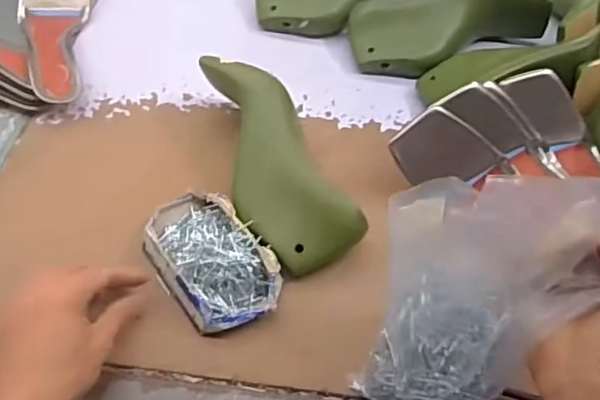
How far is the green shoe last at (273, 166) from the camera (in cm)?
53.3
